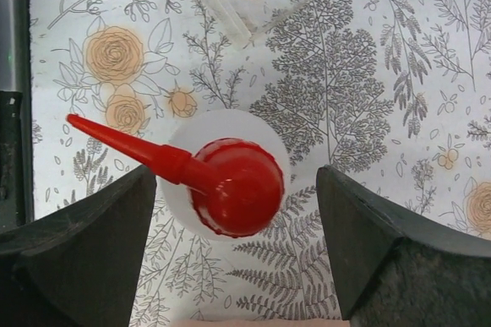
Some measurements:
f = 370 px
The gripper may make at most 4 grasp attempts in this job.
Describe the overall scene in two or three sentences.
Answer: A white bottle or container with a red top and a long, tapered red nozzle stands on a surface covered with a botanical print, seen from above. Two dark gripper fingers reach in from the lower left and lower right. A dark object runs along the left edge, and a translucent item is partly visible at the top.
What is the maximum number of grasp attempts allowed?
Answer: At most 4 grasp attempts are allowed.
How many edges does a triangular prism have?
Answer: Nine edges
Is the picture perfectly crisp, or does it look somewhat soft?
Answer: The picture looks somewhat soft.
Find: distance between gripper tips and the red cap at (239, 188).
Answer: 3.4 cm from the fingertips.
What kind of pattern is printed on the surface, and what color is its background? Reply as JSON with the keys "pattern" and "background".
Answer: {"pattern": "flowers and leaves", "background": "white"}
